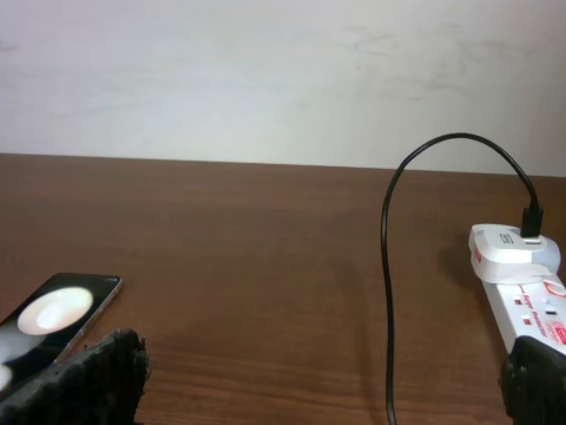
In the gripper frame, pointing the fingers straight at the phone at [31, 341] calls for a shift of 23.7 cm left and 14.8 cm down.
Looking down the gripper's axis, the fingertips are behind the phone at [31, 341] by 15.8 cm.
